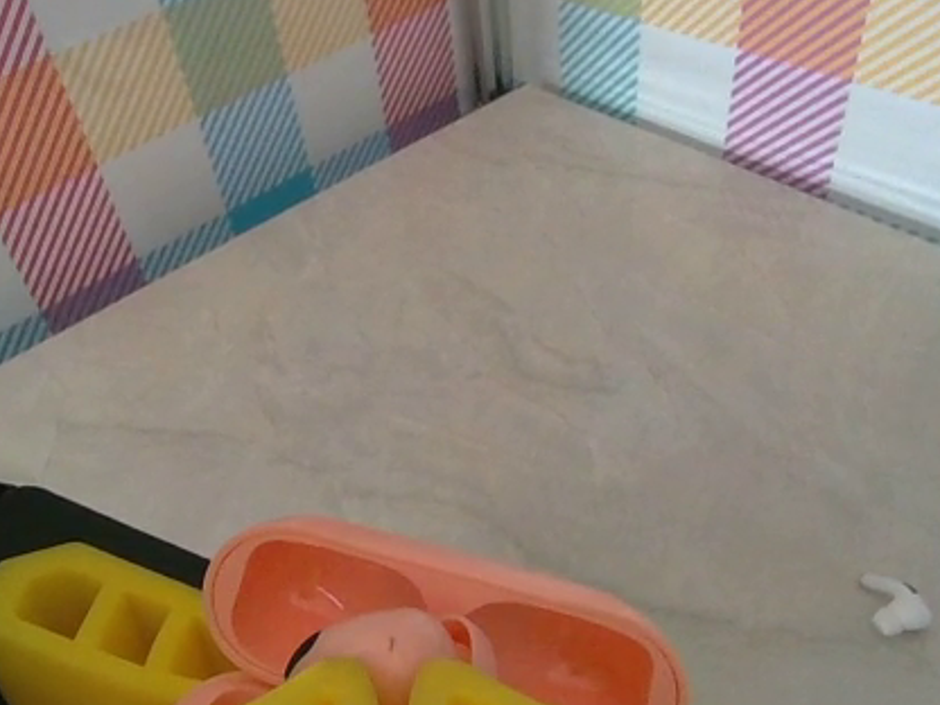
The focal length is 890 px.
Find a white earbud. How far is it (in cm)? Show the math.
Position in the image: (904, 613)
Edge pixels: (889, 576), (905, 631)
Size in pixels = √((905 - 889)² + (631 - 576)²) = 57 px
Real size ≈ 2.5 cm
Depth = focal length × real size / size in pixels = 890 × 2.5 / 57 = 39.0 cm
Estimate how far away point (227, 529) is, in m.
0.490
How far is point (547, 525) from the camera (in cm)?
45.8
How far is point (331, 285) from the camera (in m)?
0.635
